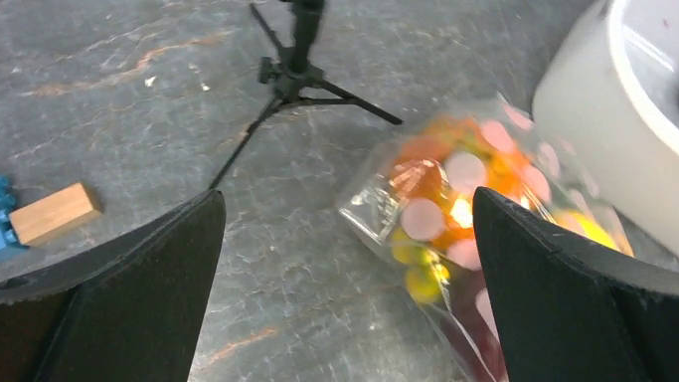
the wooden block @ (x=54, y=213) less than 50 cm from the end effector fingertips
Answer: yes
